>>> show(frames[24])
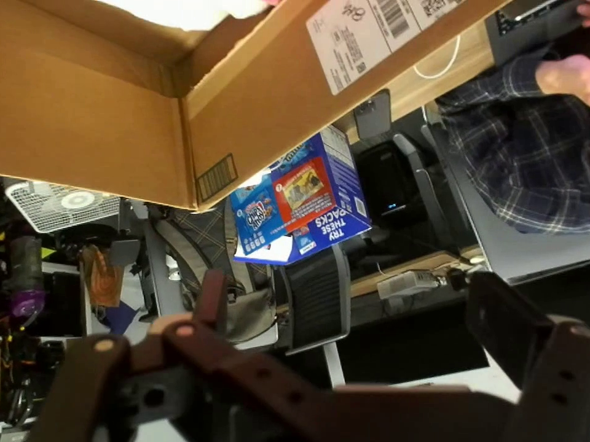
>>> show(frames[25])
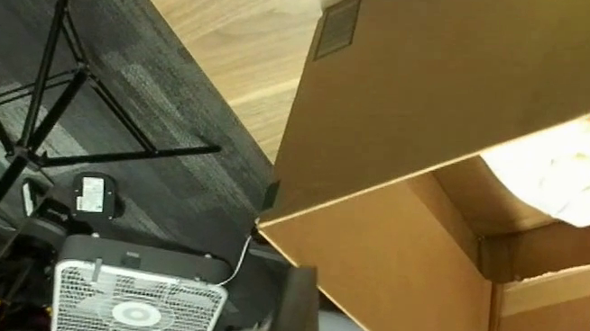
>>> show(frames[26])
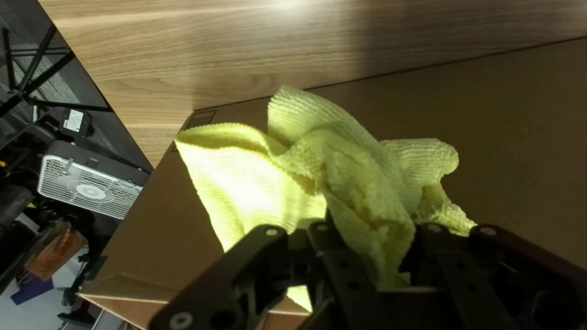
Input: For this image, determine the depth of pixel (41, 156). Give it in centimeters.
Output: 178.5 centimetres
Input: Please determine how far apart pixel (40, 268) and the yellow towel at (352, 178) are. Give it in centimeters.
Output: 288.8 centimetres
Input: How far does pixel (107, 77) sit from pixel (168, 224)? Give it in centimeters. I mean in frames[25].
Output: 56.1 centimetres
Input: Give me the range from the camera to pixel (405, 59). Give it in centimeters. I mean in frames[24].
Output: 43.7 centimetres
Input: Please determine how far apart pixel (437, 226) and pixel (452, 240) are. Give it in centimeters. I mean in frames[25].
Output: 3.2 centimetres
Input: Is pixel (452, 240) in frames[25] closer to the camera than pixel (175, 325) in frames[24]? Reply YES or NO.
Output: NO
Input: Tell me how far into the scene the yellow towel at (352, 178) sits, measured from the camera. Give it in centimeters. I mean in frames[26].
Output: 13.8 centimetres
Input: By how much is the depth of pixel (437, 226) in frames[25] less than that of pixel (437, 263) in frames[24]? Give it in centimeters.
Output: 174.5 centimetres
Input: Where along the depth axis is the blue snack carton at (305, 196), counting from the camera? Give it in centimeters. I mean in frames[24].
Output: 85.5 centimetres
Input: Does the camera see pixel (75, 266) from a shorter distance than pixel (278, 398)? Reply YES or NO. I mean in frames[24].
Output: NO
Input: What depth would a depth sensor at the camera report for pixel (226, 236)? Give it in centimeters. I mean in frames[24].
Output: 159.4 centimetres
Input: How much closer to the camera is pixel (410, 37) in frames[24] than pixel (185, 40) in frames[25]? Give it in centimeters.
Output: 24.8 centimetres
